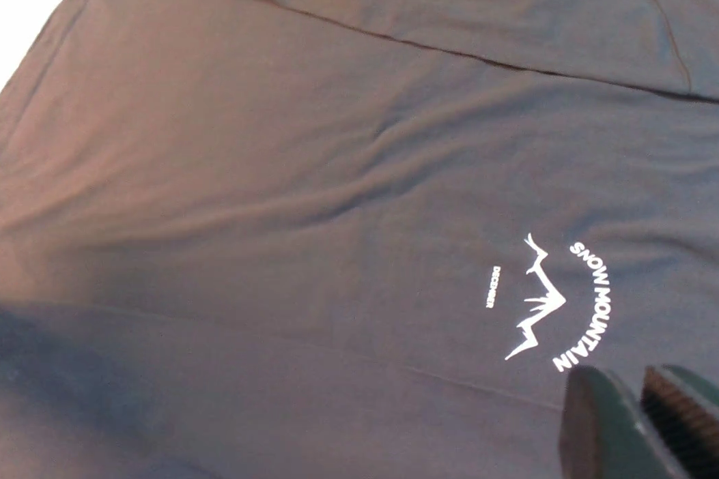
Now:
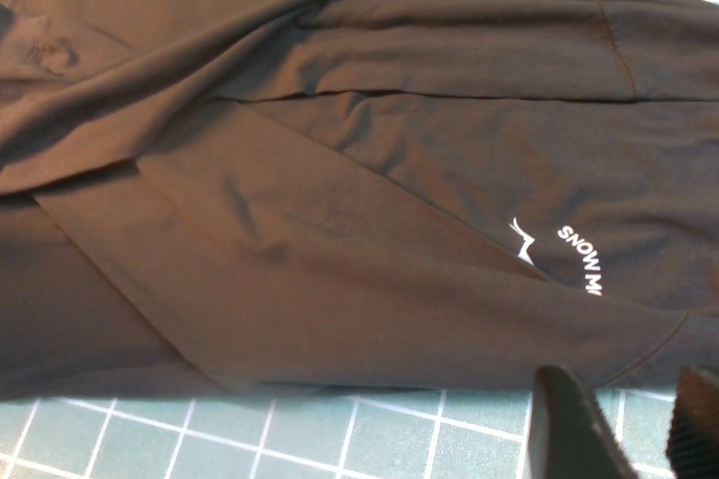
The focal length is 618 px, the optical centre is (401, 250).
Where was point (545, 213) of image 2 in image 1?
[558, 230]
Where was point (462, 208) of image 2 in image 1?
[480, 223]
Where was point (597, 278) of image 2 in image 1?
[605, 292]
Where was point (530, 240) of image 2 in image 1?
[543, 254]
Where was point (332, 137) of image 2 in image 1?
[361, 154]
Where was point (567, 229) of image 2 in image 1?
[578, 245]
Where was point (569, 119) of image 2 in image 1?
[582, 145]
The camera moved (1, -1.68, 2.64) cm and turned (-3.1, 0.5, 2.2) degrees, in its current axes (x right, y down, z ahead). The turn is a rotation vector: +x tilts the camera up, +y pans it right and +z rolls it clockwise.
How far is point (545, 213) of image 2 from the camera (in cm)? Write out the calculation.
Match in image 1: (558, 230)
Lens distortion: small
Without the rotation = (558, 230) rotated by (3.1, -0.5, -2.2) degrees = (551, 191)
Parallax in y = 191 − 213 = -22 px
Pixels from centre = 191 − 250 = -59 px
Depth = (focal length × move down − pixels from centre × move ahead) ÷ parallax = (618 × (-1.68) − (-59) × 2.64) ÷ (-22) = (-1038.24 − (-155.76)) ÷ (-22) = -882.48 ÷ (-22) = 40.1 cm
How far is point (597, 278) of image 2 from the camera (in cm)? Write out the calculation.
Match in image 1: (605, 292)
Lens distortion: small
Without the rotation = (605, 292) rotated by (3.1, -0.5, -2.2) degrees = (599, 251)
Parallax in y = 251 − 278 = -27 px
Pixels from centre = 251 − 250 = 1 px
Depth = (focal length × move down − pixels from centre × move ahead) ÷ parallax = (618 × (-1.68) − 1 × 2.64) ÷ (-27) = (-1038.24 − 2.64) ÷ (-27) = -1040.88 ÷ (-27) = 38.6 cm
